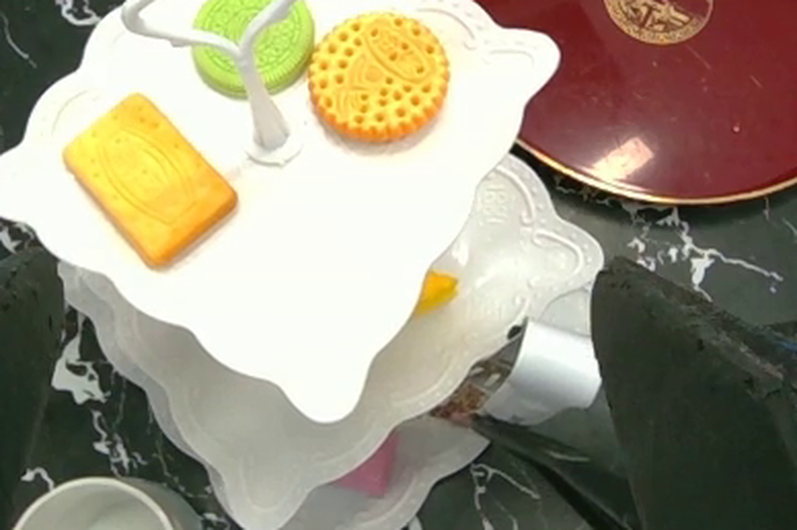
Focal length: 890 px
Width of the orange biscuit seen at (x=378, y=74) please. I'd estimate 4.7 cm.
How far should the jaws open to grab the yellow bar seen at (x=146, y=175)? Around 3.6 cm, I'd say.
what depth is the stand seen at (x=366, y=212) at I'd say 28.9 cm.
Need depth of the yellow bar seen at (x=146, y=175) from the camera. Maybe 29.3 cm.
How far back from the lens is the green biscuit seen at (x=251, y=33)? It's 25.1 cm away.
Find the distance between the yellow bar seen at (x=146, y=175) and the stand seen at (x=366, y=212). I get 7.3 cm.
